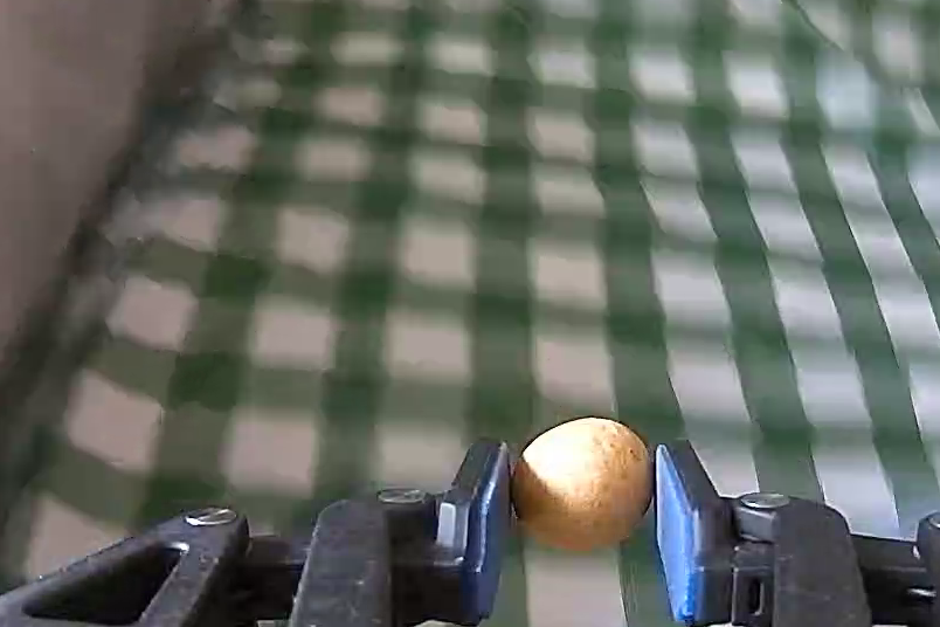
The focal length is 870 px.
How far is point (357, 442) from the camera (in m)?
0.306
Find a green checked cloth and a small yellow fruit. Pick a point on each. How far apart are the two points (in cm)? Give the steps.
Green checked cloth: at (808, 6), depth ~ 54.6 cm
Small yellow fruit: at (581, 481), depth ~ 13.8 cm
Offset in the image plane ~ 24.6 cm
Depth offset = 54.6 - 13.8 = 40.8 cm
Total distance = sqrt(offset in the image plane**2 + depth offset**2) = sqrt(24.6**2 + 40.8**2) = 47.6 cm
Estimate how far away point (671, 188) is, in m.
0.473
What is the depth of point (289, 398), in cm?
31.3
